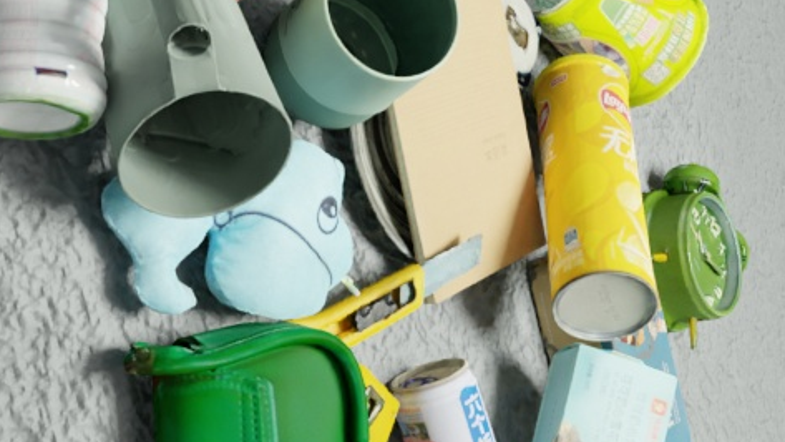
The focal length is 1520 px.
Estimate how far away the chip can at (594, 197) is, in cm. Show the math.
Edge pixels: (570, 54), (610, 342)
Real size across the view: about 20.1 cm
Size in the image = sqrt((610 - 570)^2 + (342 - 54)^2) = 291 px
Distance = focal length * real size / size in the image = 1520 * 20.1 / 291 = 105.0 cm
